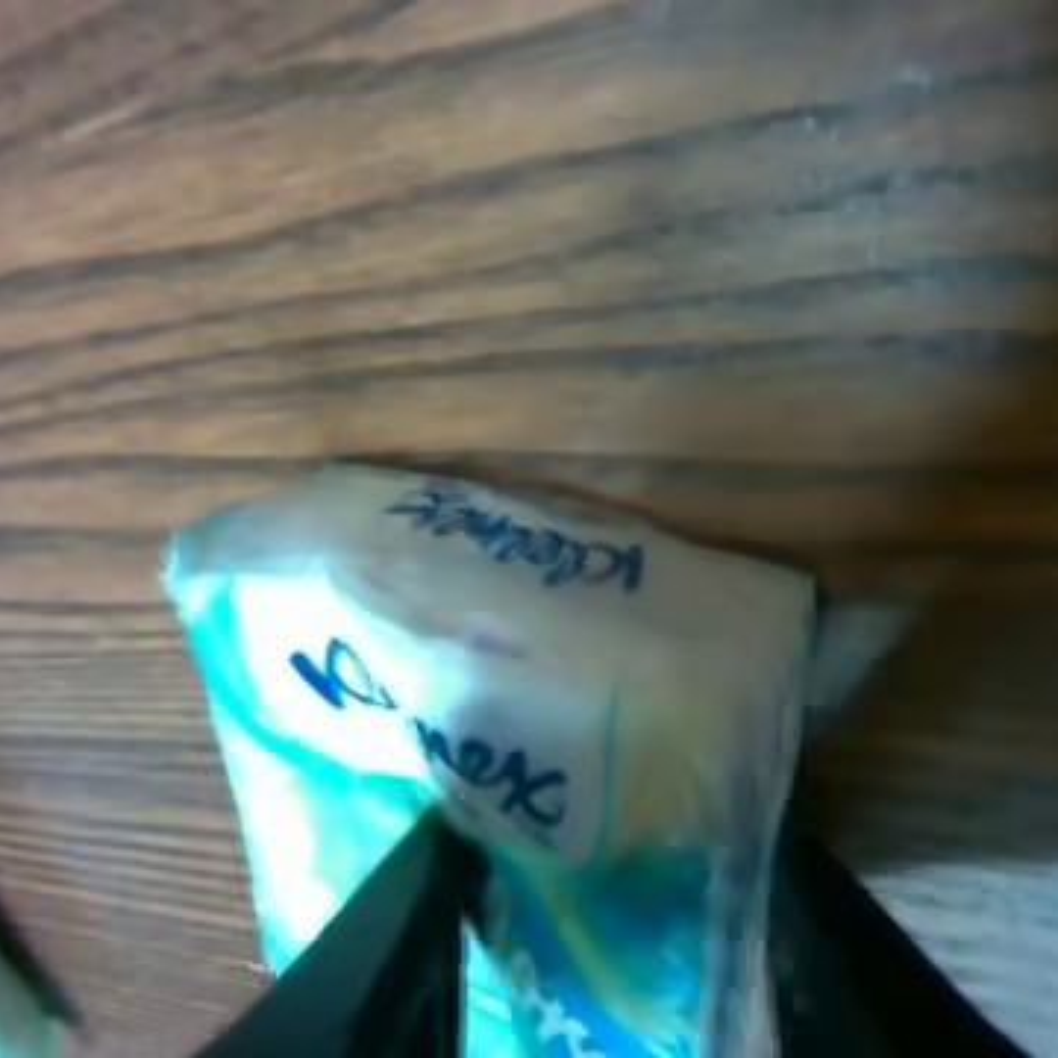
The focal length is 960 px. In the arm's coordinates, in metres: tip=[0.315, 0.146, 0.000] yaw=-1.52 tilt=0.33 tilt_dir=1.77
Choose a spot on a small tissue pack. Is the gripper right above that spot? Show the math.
Small tissue pack: at (506, 706)
Where the gripper would land: (641, 873)
Offset right in the image ≈ -0.011 m
Offset up in the image ≈ 0.023 m
Image right, in the arm's axes = (cos(yaw), sin(yaw)) = (cos(-1.52), sin(-1.52)) = (0.051, -0.999)
Image up, in the arm's axes = (-sin(yaw), cos(yaw)) = (0.999, 0.051)
Move = offset right × image right + offset up × image up = -0.011 × (0.051, -0.999) + 0.023 × (0.999, 0.051) = (0.022, 0.012) m
Goal = tip + move = (0.315, 0.146) + (0.022, 0.012) = (0.337, 0.158) m
Length of the move = √(0.022² + 0.012²) = 0.025 m
Lined up (within 0.02 m)? 0.025 ≥ 0.02, so no
